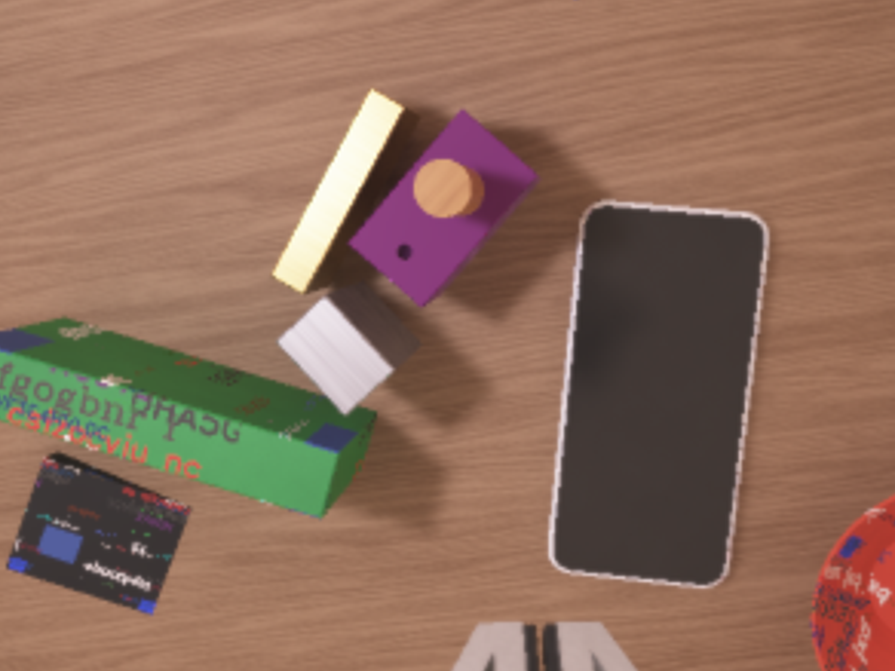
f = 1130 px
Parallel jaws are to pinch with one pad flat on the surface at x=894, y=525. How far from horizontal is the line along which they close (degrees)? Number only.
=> 40
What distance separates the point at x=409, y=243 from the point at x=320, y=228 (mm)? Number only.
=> 39
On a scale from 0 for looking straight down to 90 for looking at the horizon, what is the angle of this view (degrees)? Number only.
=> 9
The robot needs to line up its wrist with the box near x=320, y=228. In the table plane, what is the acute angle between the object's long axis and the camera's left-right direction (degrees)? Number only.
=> 60
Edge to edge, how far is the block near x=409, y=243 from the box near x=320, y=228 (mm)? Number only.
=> 8
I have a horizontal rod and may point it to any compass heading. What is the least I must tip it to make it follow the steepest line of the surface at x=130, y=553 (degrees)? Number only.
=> 12
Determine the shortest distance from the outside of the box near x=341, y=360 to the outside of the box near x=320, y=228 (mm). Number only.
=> 8
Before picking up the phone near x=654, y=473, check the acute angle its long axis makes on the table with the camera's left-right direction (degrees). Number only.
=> 85
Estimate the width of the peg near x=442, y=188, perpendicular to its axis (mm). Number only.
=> 18
